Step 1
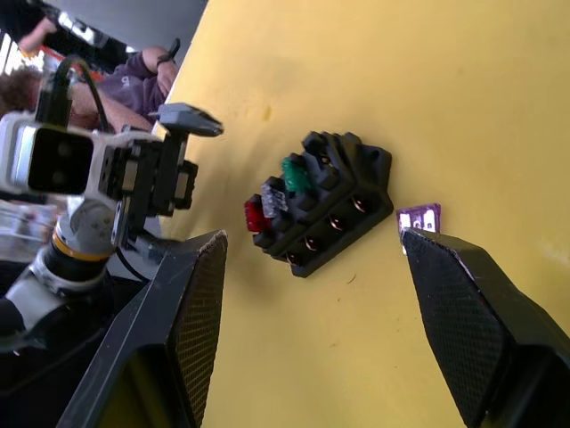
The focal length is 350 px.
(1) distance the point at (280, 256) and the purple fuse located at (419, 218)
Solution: 7cm
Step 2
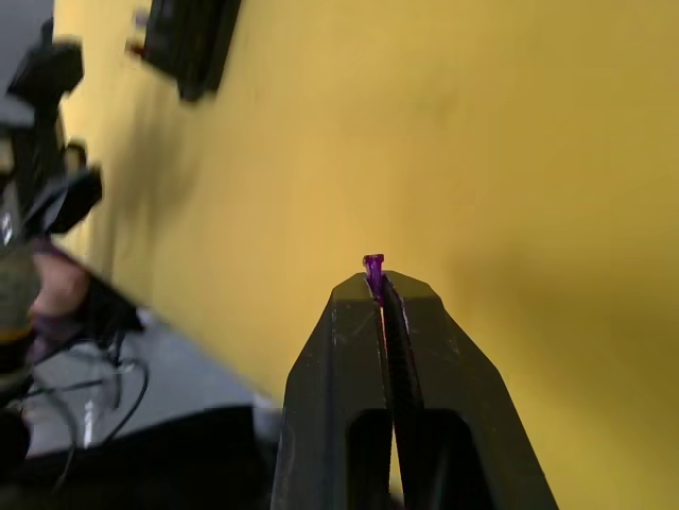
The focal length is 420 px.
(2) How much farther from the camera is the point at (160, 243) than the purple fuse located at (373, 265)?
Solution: 16cm
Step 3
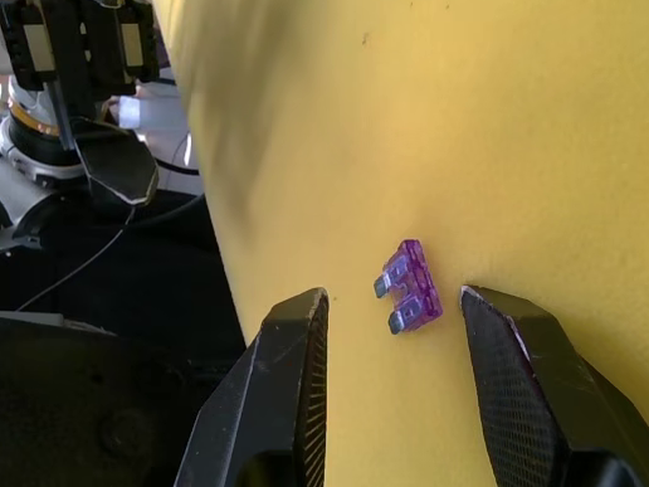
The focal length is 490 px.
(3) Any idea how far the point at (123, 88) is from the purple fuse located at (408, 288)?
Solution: 19cm
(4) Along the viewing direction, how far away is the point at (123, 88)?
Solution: 24cm
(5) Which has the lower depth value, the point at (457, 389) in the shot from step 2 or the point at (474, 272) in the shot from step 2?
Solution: the point at (457, 389) in the shot from step 2
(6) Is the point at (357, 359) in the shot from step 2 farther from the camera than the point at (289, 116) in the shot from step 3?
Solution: no
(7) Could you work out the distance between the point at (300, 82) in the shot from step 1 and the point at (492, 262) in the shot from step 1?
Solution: 20cm
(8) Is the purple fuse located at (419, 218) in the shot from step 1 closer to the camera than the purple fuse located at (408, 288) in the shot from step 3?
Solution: no
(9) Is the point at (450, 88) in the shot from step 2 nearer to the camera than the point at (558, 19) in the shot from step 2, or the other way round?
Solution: the point at (558, 19) in the shot from step 2
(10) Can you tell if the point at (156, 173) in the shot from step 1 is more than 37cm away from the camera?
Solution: no
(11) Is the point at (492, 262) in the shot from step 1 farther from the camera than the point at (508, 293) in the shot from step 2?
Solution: no
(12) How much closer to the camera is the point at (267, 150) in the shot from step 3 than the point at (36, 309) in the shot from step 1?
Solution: 14cm
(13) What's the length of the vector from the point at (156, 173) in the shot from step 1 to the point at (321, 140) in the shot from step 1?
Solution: 14cm
